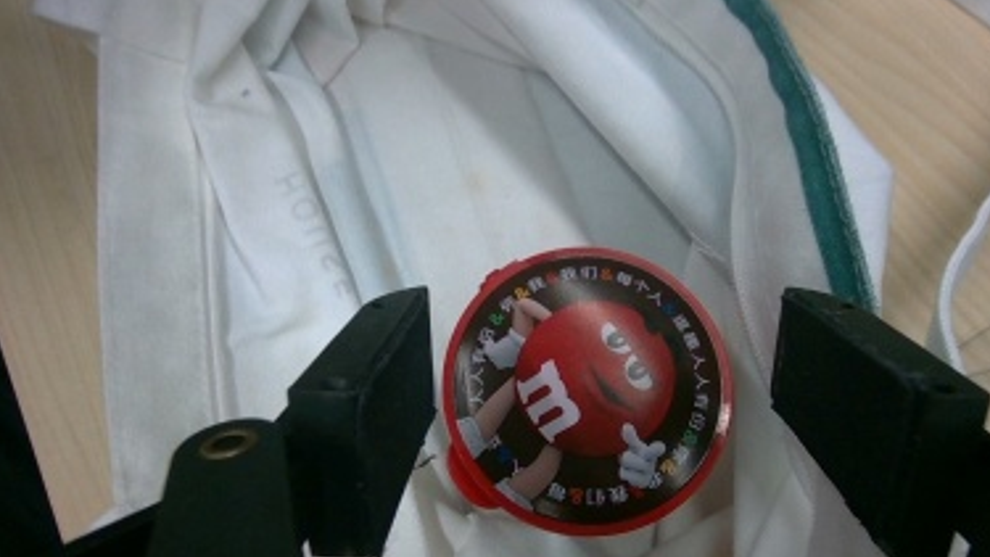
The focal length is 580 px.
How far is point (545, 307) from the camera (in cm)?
13.1
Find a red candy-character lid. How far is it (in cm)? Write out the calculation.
Location: (587, 392)
Edge pixels: (587, 249), (587, 534)
Size in the image = 534 - 249 = 285 px
Physical size ~ 6.3 cm
Distance = focal length * physical size / size in the image = 580 * 6.3 / 285 = 12.8 cm
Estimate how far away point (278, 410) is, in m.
0.183
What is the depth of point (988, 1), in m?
0.248
